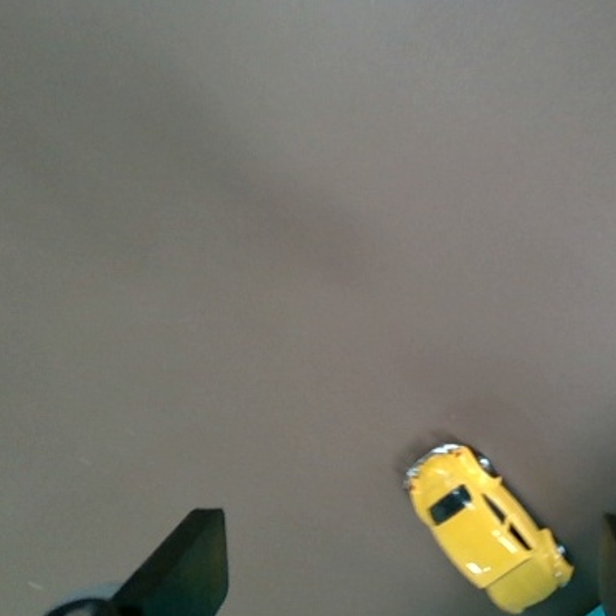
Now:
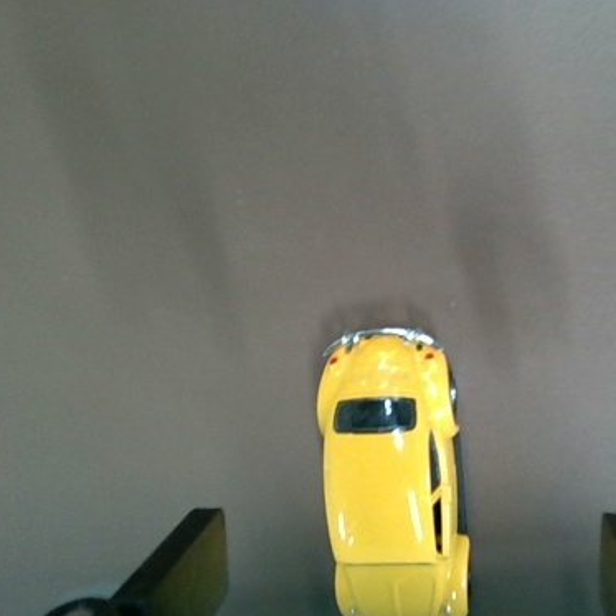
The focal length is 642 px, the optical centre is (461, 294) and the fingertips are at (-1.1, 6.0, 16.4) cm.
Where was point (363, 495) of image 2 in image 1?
[473, 546]
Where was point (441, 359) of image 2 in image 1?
[465, 451]
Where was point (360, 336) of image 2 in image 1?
[418, 465]
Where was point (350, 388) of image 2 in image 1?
[430, 497]
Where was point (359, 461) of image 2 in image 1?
[458, 531]
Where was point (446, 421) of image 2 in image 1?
[488, 481]
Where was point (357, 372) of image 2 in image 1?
[428, 486]
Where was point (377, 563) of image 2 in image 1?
[502, 575]
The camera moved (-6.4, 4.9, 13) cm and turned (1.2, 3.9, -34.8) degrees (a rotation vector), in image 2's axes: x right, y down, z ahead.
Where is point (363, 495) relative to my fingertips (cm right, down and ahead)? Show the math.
In image 1: (473, 546)
Lens distortion: small
Without the rotation = (473, 546) rotated by (-1.2, -3.9, 34.8) degrees = (279, 511)
Shift in x = 279 - 363 = -84 px
Pixels from centre = 279 - 461 = -182 px
Depth = (focal length * move right - pixels from centre * move ahead) / shift = (642 * (-6.4) - (-182) * 13) / (-84) = (-4108.8 - (-2366)) / (-84) = -1742.8 / (-84) = 20.7 cm
Right of the camera = (x - centre x) * depth / focal length = (363 - 461) * 20.7 / 642 = -3.2 cm
Down from the camera = (y - centre y) * depth / focal length = (495 - 294) * 20.7 / 642 = 6.5 cm
Offset = (right, down, depth) - fingertips = (-3.2, 6.5, 20.7) - (-1.1, 6.0, 16.4) = (-2.1, 0.5, 4.3) cm
Between the fingers? no
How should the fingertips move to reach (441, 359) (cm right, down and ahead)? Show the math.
In image 1: (465, 451)
Lens distortion: small
Without the rotation = (465, 451) rotated by (-1.2, -3.9, 34.8) degrees = (328, 427)
Shift in x = 328 - 441 = -113 px
Pixels from centre = 328 - 461 = -133 px
Depth = (focal length * move right - pixels from centre * move ahead) / shift = (642 * (-6.4) - (-133) * 13) / (-113) = (-4108.8 - (-1729)) / (-113) = -2379.8 / (-113) = 21.1 cm
Right of the camera = (x - centre x) * depth / focal length = (441 - 461) * 21.1 / 642 = -0.7 cm
Down from the camera = (y - centre y) * depth / focal length = (359 - 294) * 21.1 / 642 = 2.1 cm
Offset = (right, down, depth) - fingertips = (-0.7, 2.1, 21.1) - (-1.1, 6.0, 16.4) = (0.4, -3.9, 4.7) cm
Between the fingers? no
